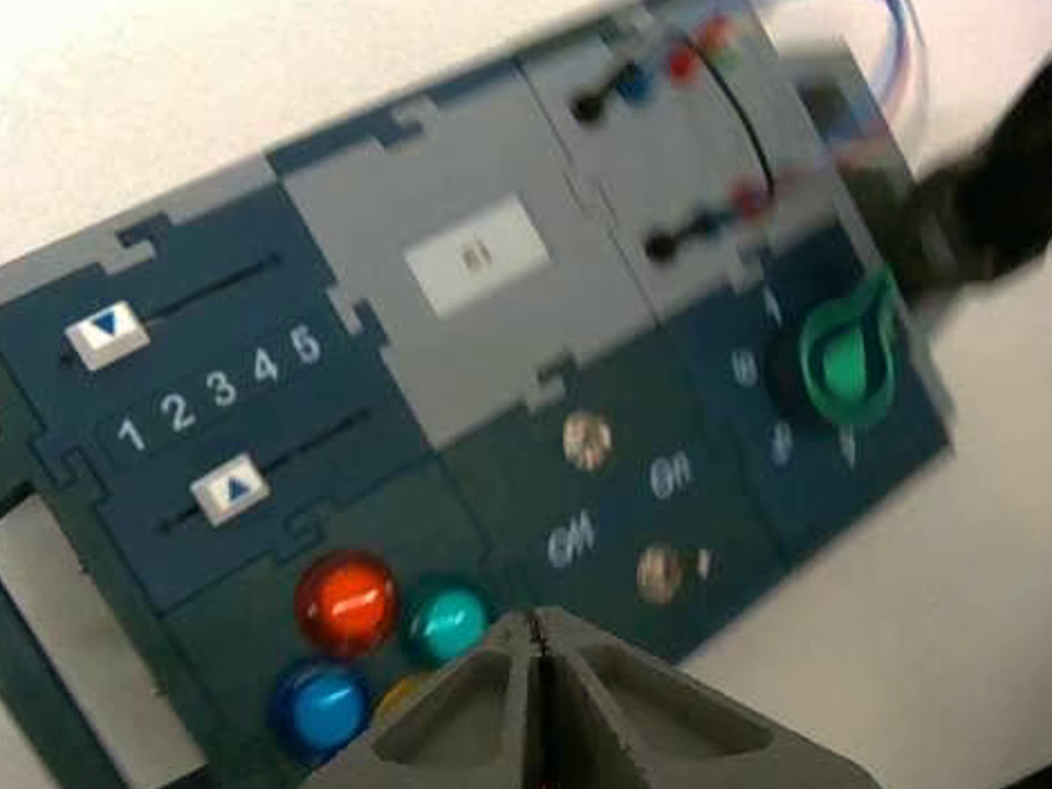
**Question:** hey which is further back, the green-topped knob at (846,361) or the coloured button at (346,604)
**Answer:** the green-topped knob

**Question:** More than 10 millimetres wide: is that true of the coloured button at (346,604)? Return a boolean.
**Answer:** true

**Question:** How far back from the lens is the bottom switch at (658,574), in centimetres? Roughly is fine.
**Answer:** 34 centimetres

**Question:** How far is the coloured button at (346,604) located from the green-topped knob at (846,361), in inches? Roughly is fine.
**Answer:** 8 inches

